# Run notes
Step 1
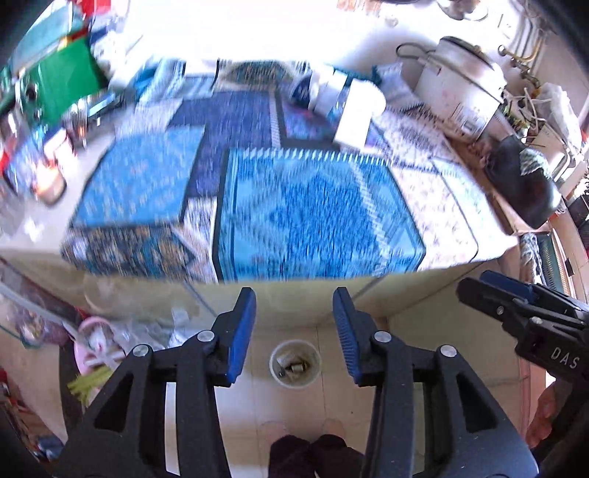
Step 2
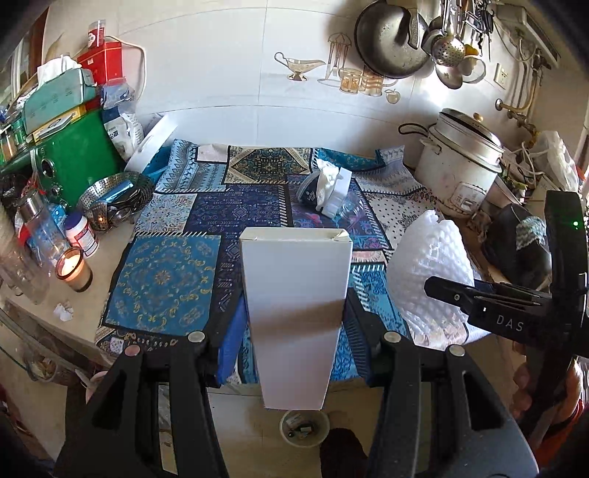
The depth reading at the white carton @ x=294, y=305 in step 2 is 112 mm.
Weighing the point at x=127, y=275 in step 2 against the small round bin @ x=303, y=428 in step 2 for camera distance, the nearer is the point at x=127, y=275 in step 2.
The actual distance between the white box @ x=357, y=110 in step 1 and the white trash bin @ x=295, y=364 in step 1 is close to 827 mm.
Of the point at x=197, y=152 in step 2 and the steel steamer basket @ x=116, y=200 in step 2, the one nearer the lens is the steel steamer basket @ x=116, y=200 in step 2.
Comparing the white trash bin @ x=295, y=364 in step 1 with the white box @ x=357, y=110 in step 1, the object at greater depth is the white trash bin.
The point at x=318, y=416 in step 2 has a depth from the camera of 642 mm.
